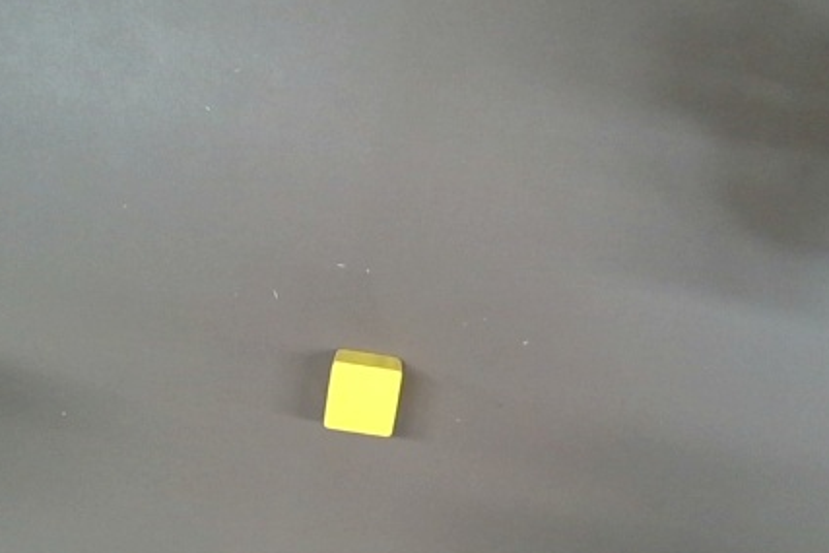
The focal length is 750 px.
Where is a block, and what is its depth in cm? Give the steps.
Location: (364, 392)
Opposite edges: (358, 432), (369, 352)
Size in pixels = √((369 − 358)² + (432 − 352)²) = 81 px
Physical size ≈ 5.9 cm
Depth = focal length × physical size ÷ size in pixels = 750 × 5.9 ÷ 81 = 54.6 cm
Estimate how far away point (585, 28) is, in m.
0.53
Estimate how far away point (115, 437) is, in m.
0.59
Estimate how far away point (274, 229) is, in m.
0.56
